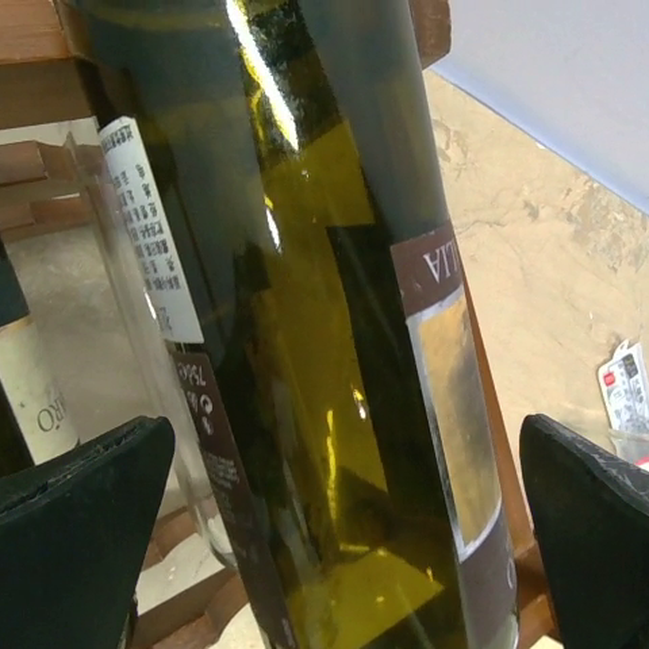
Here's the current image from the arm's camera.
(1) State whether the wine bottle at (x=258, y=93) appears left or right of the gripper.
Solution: left
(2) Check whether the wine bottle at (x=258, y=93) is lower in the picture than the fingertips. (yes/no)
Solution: no
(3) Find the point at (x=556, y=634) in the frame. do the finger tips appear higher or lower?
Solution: higher
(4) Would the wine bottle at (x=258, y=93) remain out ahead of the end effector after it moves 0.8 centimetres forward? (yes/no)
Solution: yes
